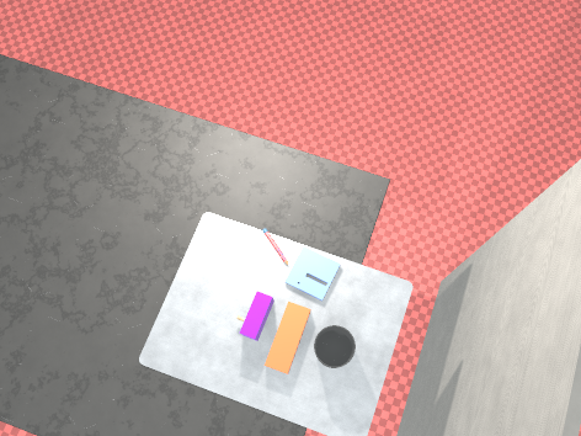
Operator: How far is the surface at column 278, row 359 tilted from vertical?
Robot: 90 deg.
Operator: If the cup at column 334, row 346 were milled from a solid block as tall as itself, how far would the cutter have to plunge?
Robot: 5.9 cm.
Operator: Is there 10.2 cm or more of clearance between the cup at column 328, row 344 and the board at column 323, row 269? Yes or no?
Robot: No.
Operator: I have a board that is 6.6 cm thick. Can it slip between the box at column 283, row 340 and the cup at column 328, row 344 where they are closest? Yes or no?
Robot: No.
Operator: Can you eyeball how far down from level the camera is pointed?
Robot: 71 deg.
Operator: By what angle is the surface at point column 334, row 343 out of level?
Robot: 0 deg.
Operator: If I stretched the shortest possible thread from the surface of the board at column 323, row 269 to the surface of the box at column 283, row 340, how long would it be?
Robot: 3.2 cm.
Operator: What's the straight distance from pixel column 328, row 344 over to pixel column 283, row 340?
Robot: 10.0 cm.
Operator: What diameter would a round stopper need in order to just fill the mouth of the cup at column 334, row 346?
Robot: 8.3 cm.
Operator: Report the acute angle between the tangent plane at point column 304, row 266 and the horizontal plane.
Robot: 1 deg.
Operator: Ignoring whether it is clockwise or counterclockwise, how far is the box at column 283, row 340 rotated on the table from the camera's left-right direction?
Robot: 70 deg.
